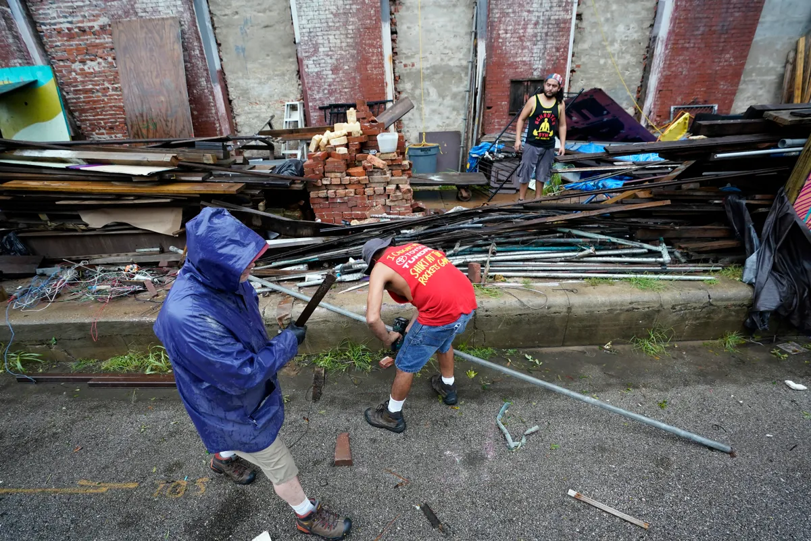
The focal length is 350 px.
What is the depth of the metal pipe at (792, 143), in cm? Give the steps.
Endpoints: (777, 143), (805, 142)
Real span: about 30.5 cm
Apparent span = sqrt((805 - 777)^2 + (143 - 142)^2) = 28 px
Depth = focal length * real span / apparent span = 350 * 30.5 / 28 = 381.2 cm
